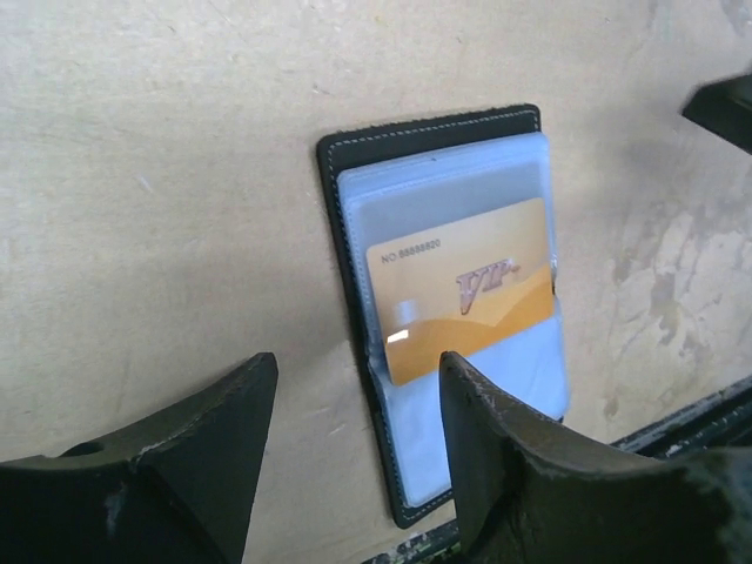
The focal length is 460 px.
How far must the jaws travel forward to reach the level of the wallet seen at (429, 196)? Answer in a sentence.
It's 52 mm.
How far across, left or right, is the wallet from the jaws? Tell me briefly.
26 mm to the right, approximately.
Measured only along the gripper's pointing direction, how far away from the fingertips is the card holder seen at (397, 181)? Tell me briefly.
Still 50 mm.
find the forward offset of the gold-brown card from the fingertips along the tool axis
Tell me briefly.
Still 38 mm.
Horizontally speaking, is the gold-brown card right of the tool tip? True or false?
True.
